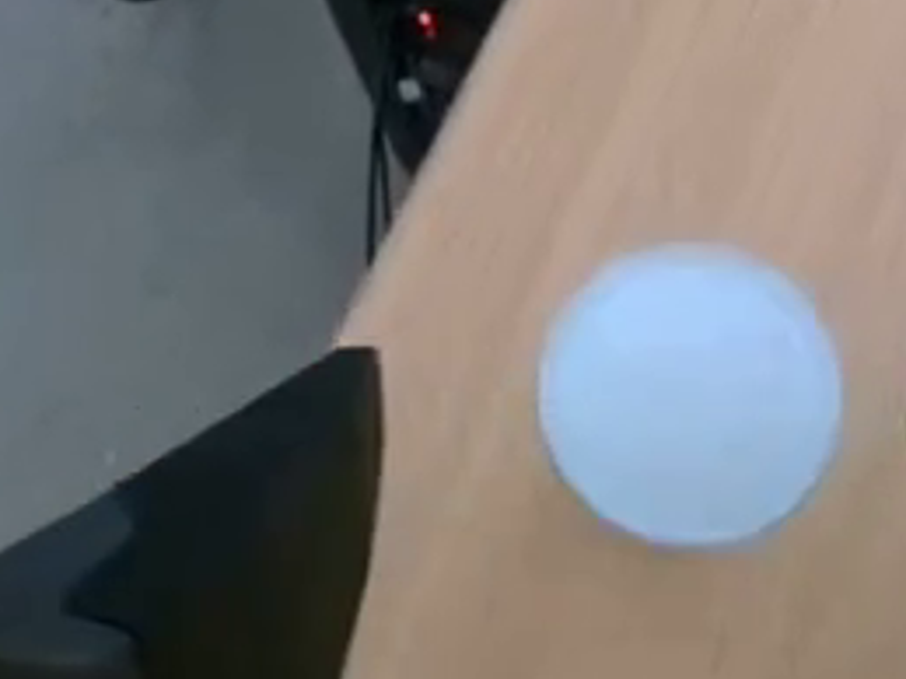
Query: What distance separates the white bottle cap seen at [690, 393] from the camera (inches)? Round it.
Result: 4 inches
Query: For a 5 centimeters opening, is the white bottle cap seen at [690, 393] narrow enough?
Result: Yes
